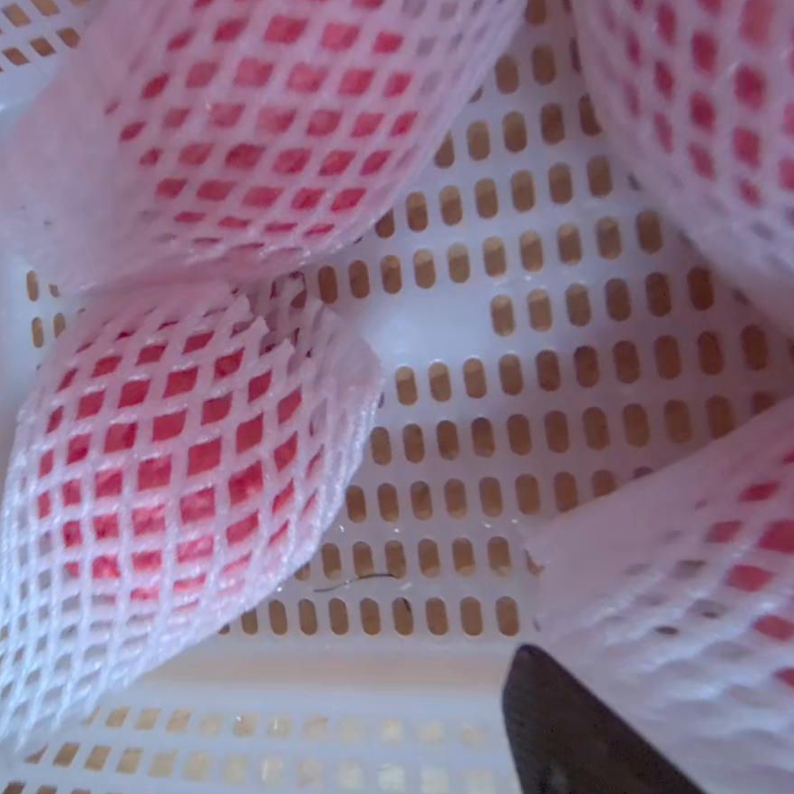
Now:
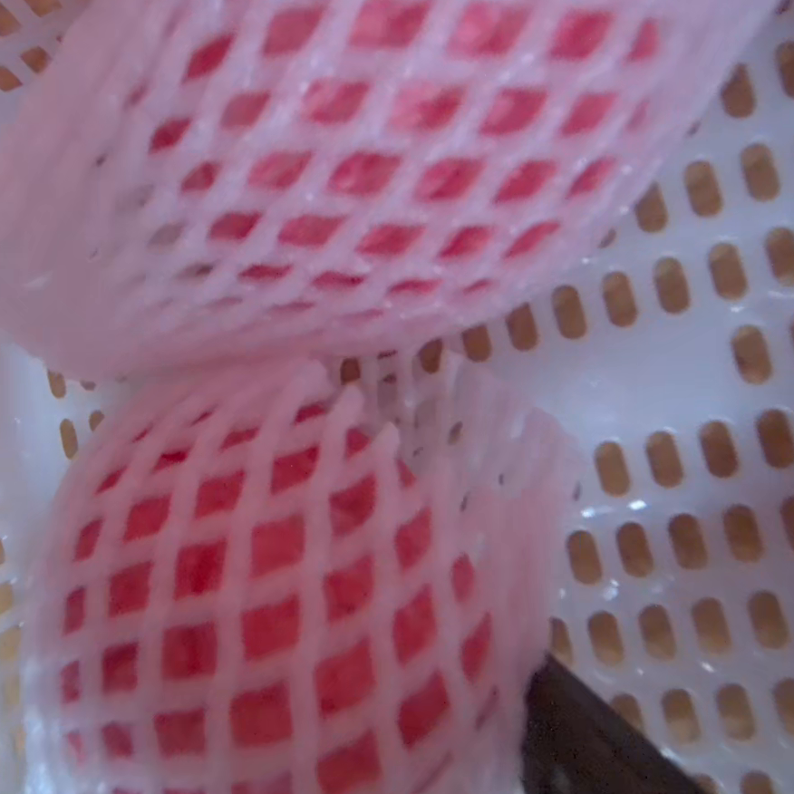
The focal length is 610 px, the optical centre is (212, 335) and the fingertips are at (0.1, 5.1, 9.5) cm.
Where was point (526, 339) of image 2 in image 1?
[361, 291]
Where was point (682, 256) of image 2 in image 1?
[468, 242]
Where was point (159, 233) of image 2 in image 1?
[126, 189]
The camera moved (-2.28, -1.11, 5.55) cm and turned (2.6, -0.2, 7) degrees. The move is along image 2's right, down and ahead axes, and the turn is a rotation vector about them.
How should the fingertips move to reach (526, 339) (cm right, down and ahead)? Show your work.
Match in image 1: (361, 291)
Lens distortion: small
With the camera's turn undone = (361, 291) rotated by (-2.6, 0.2, -7) degrees = (358, 301)
Disparity in x = 358 - 526 = -168 px
Pixels from centre = 358 - 212 = 146 px
Depth = (focal length * move right - pixels from centre * move ahead) / disparity = (610 * (-2.28) - 146 * 5.55) / (-168) = (-1390.8 - 810.3) / (-168) = -2201.1 / (-168) = 13.1 cm
Right of the camera = (x - centre x) * depth / focal length = (526 - 212) * 13.1 / 610 = 6.7 cm
Down from the camera = (y - centre y) * depth / focal length = (339 - 335) * 13.1 / 610 = 0.1 cm
Offset = (right, down, depth) - fingertips = (6.7, 0.1, 13.1) - (0.1, 5.1, 9.5) = (6.6, -5.0, 3.6) cm
Would the fingertips close on that exact spot? no
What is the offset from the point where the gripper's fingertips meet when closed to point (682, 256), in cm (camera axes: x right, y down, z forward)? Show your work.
Match in image 1: (468, 242)
Lens distortion: small
With the camera's turn undone = (468, 242) rotated by (-2.6, 0.2, -7) degrees = (457, 240)
Disparity in x = 457 - 682 = -225 px
Pixels from centre = 457 - 212 = 245 px
Depth = (focal length * move right - pixels from centre * move ahead) / disparity = (610 * (-2.28) - 245 * 5.55) / (-225) = (-1390.8 - 1359.75) / (-225) = -2750.55 / (-225) = 12.2 cm
Right of the camera = (x - centre x) * depth / focal length = (682 - 212) * 12.2 / 610 = 9.4 cm
Down from the camera = (y - centre y) * depth / focal length = (256 - 335) * 12.2 / 610 = -1.6 cm
Offset = (right, down, depth) - fingertips = (9.4, -1.6, 12.2) - (0.1, 5.1, 9.5) = (9.3, -6.7, 2.7) cm
Would the fingertips close on that exact spot? no
